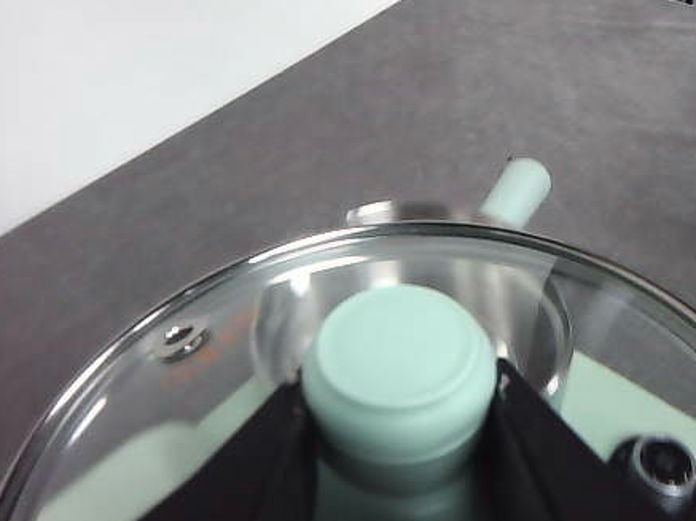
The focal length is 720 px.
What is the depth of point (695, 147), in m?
0.653
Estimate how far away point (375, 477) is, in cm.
10.8
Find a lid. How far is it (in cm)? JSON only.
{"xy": [631, 365], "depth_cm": 17.3}
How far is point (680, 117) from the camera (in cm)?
69.0
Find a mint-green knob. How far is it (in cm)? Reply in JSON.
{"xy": [400, 360], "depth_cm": 11.1}
